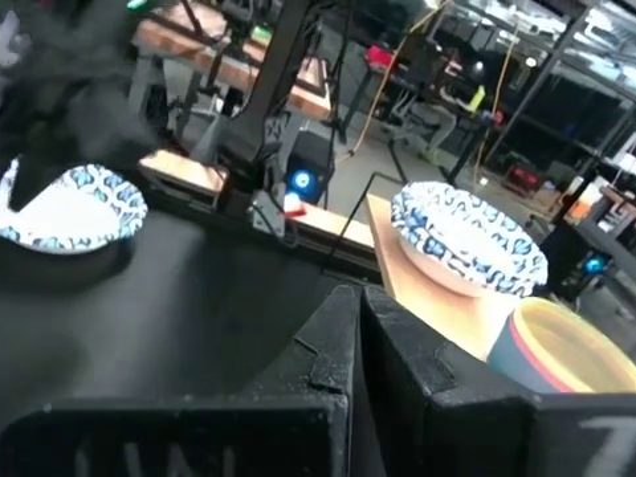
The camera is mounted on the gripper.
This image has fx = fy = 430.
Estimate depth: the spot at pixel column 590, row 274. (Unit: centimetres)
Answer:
319.0 centimetres
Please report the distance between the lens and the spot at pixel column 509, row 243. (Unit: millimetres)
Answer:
526 millimetres
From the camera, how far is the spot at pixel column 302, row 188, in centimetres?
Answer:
212.7 centimetres
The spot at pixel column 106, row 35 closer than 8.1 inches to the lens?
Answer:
no
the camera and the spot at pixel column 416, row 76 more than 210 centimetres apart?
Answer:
yes
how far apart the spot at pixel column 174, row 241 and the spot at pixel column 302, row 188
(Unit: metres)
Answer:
1.569 metres
